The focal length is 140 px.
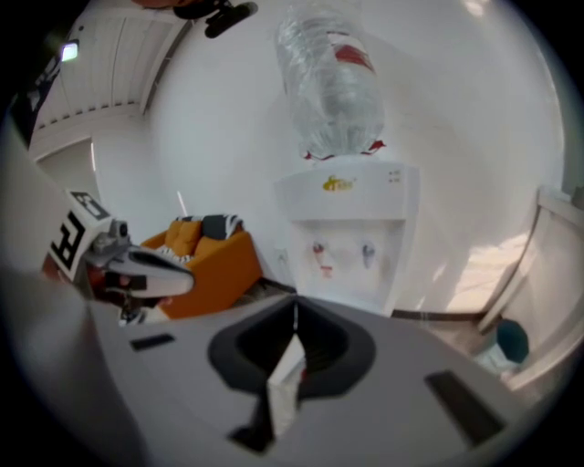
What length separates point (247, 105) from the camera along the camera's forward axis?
0.54 m

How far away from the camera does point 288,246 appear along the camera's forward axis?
36.3 cm

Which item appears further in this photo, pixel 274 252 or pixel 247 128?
pixel 274 252

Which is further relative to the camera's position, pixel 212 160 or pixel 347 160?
pixel 212 160

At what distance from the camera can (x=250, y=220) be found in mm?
878

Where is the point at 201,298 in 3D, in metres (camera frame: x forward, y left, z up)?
(0.632, 0.526, -0.386)

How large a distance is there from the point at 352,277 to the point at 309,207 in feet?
0.77

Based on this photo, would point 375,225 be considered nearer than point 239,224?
Yes

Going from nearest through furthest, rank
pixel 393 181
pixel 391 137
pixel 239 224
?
pixel 393 181 → pixel 391 137 → pixel 239 224

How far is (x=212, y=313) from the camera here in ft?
2.24

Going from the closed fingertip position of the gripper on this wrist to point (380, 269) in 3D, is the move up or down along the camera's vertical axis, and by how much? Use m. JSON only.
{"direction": "down", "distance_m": 0.049}

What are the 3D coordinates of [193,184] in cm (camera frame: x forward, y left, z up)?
(109.5, 96.2, 42.7)

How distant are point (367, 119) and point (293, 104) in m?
0.18

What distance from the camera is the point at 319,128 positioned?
0.27m

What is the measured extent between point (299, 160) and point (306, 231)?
36.3cm

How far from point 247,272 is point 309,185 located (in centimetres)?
85.6

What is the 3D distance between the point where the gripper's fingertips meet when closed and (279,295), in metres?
1.05

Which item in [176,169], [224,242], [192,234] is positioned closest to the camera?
[224,242]

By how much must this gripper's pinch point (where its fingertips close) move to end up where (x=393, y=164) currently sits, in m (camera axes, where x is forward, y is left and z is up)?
(0.083, -0.172, 0.163)

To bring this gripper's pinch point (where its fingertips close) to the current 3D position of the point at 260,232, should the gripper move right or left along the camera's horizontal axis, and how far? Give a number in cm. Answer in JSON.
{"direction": "left", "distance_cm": 22.0}

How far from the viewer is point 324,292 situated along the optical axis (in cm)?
42.1

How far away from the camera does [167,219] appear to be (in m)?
2.01

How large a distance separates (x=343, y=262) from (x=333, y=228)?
4.01 inches

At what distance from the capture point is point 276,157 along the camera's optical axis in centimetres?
60.0

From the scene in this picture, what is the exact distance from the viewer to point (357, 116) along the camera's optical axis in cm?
22.8

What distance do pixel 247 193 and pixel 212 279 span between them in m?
0.55

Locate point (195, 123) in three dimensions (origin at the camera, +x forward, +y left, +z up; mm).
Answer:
(776, 784, 836)
